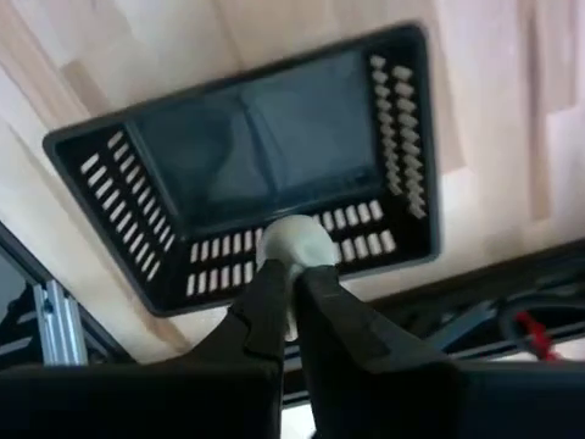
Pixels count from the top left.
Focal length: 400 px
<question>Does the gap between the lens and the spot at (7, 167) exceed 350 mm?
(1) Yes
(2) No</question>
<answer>2</answer>
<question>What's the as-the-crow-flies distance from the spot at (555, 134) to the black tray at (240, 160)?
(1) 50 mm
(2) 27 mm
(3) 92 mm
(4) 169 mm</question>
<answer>4</answer>
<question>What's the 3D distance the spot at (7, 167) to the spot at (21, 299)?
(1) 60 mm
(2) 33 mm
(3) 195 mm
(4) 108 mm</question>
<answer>4</answer>
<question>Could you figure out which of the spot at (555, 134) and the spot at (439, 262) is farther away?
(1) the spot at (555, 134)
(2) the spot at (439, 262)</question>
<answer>2</answer>
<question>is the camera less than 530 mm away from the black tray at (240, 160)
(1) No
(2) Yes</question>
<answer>2</answer>
